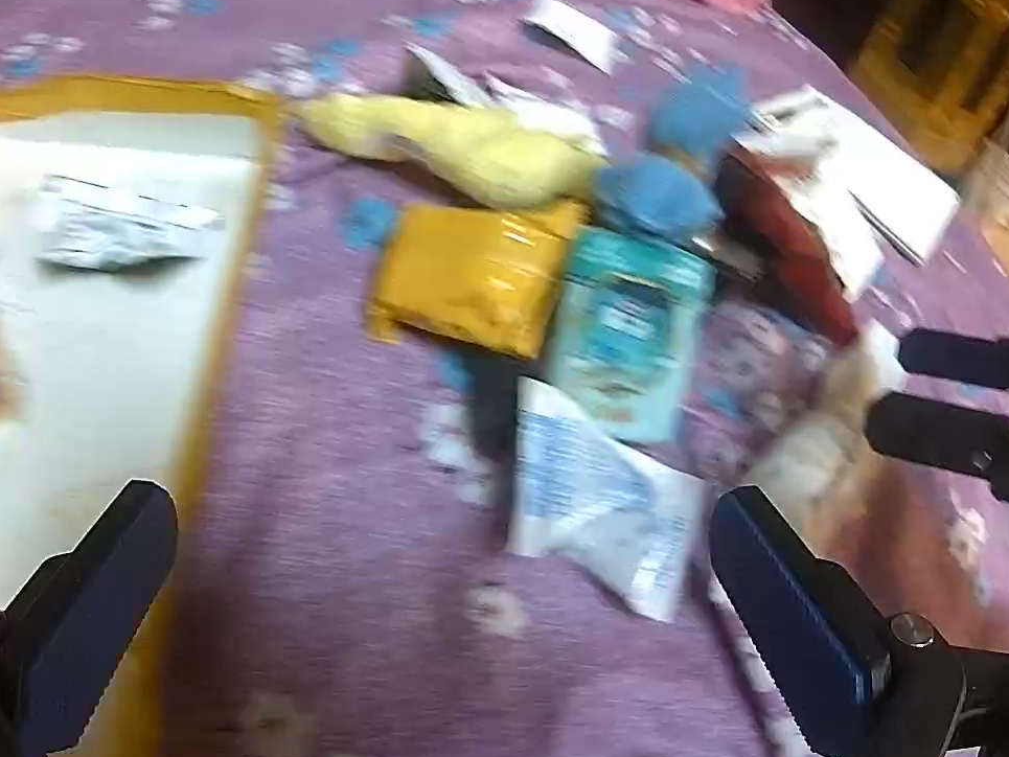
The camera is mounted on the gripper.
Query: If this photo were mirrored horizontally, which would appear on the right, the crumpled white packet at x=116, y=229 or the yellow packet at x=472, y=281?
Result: the crumpled white packet
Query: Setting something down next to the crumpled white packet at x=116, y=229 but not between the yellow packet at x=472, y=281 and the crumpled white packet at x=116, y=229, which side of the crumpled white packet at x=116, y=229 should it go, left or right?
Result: left
